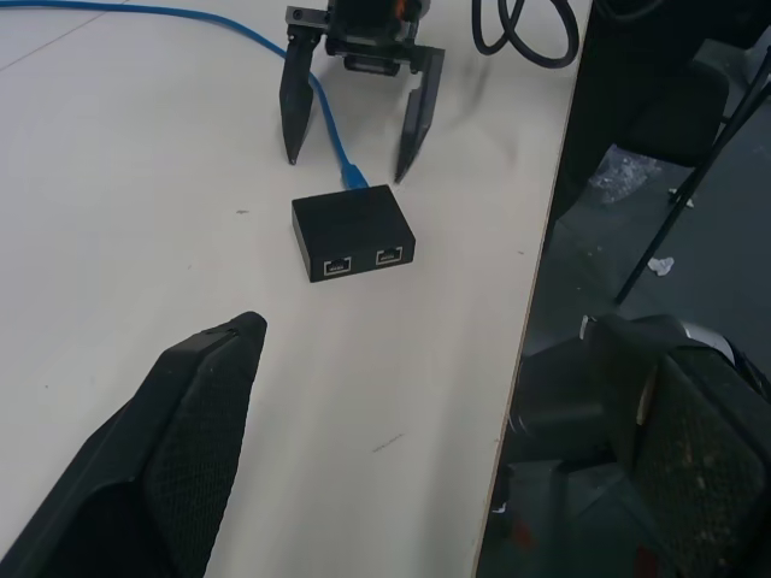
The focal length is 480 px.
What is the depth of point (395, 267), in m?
0.245
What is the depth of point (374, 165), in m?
0.289
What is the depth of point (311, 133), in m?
0.303
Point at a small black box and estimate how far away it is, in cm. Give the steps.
Position in the image: (354, 231)
Opposite edges: (299, 241), (405, 220)
Size in the image = sqrt((405 - 299)**2 + (241 - 220)**2) = 108 px
Physical size ~ 5.4 cm
Distance = focal length * physical size / size in the image = 480 * 5.4 / 108 = 24.0 cm
